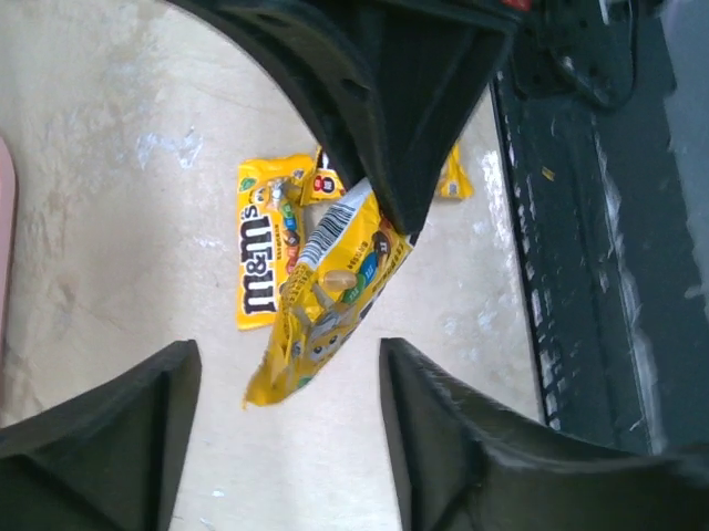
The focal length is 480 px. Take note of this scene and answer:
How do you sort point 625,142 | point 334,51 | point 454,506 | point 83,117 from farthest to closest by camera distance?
point 83,117 > point 625,142 > point 334,51 > point 454,506

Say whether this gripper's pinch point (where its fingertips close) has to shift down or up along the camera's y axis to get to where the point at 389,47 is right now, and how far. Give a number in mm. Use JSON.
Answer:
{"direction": "up", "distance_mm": 89}

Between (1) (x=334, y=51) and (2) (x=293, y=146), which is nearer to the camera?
(1) (x=334, y=51)

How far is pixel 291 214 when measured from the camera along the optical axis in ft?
1.116

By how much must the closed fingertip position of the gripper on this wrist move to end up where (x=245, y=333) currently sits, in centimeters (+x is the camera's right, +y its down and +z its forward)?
(-6.3, 2.5, 20.7)

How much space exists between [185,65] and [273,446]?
1.048 feet

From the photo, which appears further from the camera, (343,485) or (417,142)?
(343,485)

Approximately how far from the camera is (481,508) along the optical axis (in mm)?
68

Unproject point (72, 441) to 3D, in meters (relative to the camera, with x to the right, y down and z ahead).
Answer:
(-0.044, 0.028, 0.070)

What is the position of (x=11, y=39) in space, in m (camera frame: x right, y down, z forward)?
(-0.316, -0.209, 0.411)

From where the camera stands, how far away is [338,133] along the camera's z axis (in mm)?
162

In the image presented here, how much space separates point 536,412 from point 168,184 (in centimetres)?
32.6

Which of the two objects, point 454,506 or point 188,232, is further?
point 188,232

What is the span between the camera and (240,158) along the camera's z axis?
1.243ft

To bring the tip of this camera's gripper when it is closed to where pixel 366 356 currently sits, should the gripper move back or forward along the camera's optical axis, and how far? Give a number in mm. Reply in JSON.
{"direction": "forward", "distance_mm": 200}

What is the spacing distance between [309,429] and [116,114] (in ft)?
1.003

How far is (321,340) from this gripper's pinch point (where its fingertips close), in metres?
0.015

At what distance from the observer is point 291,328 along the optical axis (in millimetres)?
148

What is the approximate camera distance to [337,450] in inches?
13.23

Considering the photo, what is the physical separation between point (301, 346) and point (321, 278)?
23mm

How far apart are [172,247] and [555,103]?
1.029ft

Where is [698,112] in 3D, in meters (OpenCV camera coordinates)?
(0.246, -0.110, 0.362)

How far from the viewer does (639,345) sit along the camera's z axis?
33.5 cm

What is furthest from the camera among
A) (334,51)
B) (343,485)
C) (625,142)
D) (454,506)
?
(625,142)

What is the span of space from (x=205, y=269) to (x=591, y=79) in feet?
1.063

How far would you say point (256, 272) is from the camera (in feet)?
1.119

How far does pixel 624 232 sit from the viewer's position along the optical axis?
0.349 meters
